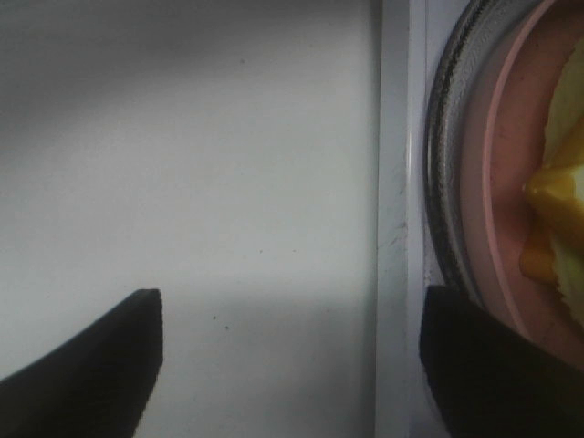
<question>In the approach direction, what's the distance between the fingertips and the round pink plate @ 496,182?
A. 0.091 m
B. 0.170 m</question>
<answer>A</answer>
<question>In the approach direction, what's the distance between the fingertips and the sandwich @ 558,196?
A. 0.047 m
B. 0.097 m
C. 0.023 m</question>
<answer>A</answer>
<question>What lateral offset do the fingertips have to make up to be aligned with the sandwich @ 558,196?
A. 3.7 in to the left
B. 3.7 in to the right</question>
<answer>B</answer>
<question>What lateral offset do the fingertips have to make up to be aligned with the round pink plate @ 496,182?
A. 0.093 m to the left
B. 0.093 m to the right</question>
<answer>B</answer>
